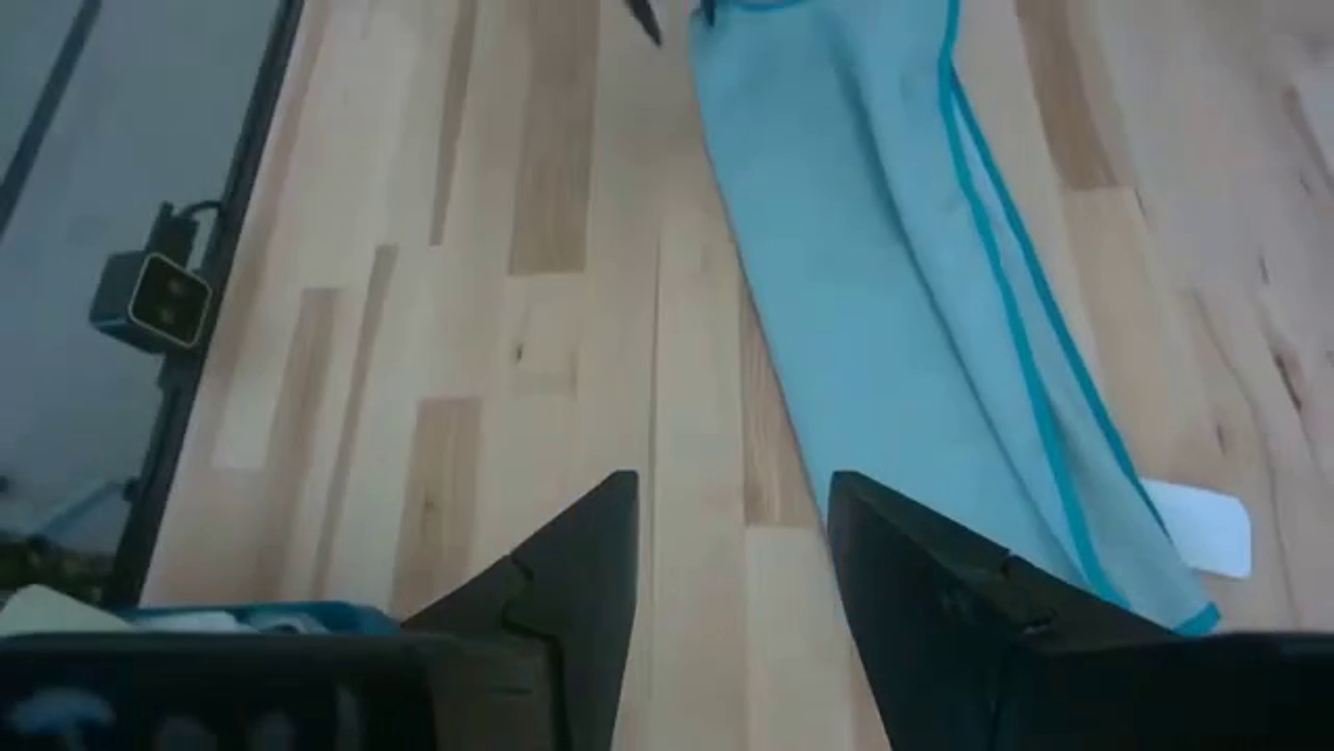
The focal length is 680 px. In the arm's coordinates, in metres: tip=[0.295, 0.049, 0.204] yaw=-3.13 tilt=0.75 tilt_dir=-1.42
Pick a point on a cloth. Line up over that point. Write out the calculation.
Cloth: pixel (932, 376)
Going straight down, the gripper lands at: (755, 596)
Gap right in the picture ≈ 0.092 m
Gap up in the picture ≈ 0.104 m
Picture right, in the arm's axes = (cos(yaw), sin(yaw)) = (cos(-3.13), sin(-3.13)) = (-1.000, -0.012)
Picture up, in the arm's axes = (-sin(yaw), cos(yaw)) = (0.012, -1.000)
Move = gap right × picture right + gap up × picture up = 0.092 × (-1.000, -0.012) + 0.104 × (0.012, -1.000) = (-0.091, -0.105) m
Goal = tip + move = (0.295, 0.049) + (-0.091, -0.105) = (0.204, -0.056) m
Length of the move = √((-0.091)² + (-0.105)²) = 0.139 m
Already lined up (within 0.02 m)? 0.139 ≥ 0.02, so no
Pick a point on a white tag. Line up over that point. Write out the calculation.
White tag: pixel (1205, 520)
Going straight down, the gripper lands at: (755, 596)
Gap right in the picture ≈ 0.200 m
Gap up in the picture ≈ 0.030 m
Picture right, in the arm's axes = (cos(yaw), sin(yaw)) = (cos(-3.13), sin(-3.13)) = (-1.000, -0.012)
Picture up, in the arm's axes = (-sin(yaw), cos(yaw)) = (0.012, -1.000)
Move = gap right × picture right + gap up × picture up = 0.200 × (-1.000, -0.012) + 0.030 × (0.012, -1.000) = (-0.200, -0.032) m
Goal = tip + move = (0.295, 0.049) + (-0.200, -0.032) = (0.095, 0.017) m
Length of the move = √((-0.200)² + (-0.032)²) = 0.203 m
Already lined up (within 0.02 m)? 0.203 ≥ 0.02, so no
